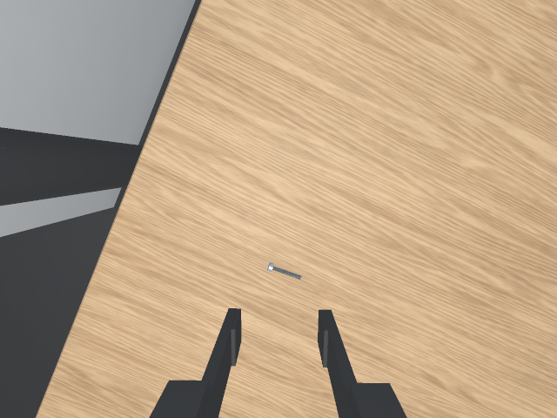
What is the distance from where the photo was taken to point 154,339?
0.260 meters

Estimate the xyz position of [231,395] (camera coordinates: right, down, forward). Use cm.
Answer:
(-4.7, 18.5, 27.0)

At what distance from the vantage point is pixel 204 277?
250 millimetres

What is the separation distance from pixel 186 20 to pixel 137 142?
1.377 ft

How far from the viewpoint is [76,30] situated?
524mm

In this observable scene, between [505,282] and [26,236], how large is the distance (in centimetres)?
134.5

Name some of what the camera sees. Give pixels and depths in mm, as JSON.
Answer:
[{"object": "bolt", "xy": [283, 271], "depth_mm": 243}]

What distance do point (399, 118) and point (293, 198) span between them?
10.9 cm

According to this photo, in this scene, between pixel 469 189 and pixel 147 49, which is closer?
pixel 469 189

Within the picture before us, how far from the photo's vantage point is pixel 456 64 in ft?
0.716

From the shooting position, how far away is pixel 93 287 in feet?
0.827

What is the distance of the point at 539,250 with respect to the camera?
0.243 meters

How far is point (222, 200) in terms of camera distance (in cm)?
23.8

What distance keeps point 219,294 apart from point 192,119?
15.7 centimetres

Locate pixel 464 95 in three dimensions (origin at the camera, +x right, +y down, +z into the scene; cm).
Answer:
(15.2, -9.3, 22.2)

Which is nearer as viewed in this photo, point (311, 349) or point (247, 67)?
point (247, 67)

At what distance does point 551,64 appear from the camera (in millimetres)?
218

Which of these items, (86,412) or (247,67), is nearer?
(247,67)
